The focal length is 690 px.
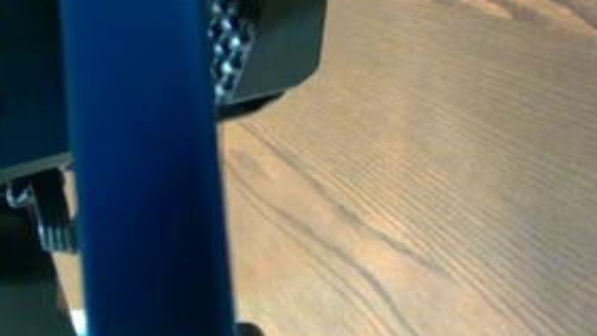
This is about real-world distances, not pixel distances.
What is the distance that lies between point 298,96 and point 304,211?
4.43 inches

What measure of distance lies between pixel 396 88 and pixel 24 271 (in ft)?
1.255

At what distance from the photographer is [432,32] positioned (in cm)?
48.7

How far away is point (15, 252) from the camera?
19.7cm

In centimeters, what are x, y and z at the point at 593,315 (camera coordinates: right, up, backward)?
(15.1, -7.7, -40.1)

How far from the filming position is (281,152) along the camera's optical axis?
28.44 inches

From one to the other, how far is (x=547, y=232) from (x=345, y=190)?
0.221 metres

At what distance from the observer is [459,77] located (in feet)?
1.540

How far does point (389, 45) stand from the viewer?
0.531 metres

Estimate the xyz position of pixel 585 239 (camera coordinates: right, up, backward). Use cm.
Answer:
(14.8, -3.7, -39.9)

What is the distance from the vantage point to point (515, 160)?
1.430 ft

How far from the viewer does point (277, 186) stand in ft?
2.440

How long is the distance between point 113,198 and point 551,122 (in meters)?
0.384

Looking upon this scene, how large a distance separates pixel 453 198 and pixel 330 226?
0.594 feet

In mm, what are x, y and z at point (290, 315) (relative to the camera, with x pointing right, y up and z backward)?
(-13, -156, -753)

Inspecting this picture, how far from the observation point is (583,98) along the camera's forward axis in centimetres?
38.7

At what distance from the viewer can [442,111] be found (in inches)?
19.25

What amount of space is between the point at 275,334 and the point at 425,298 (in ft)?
0.990
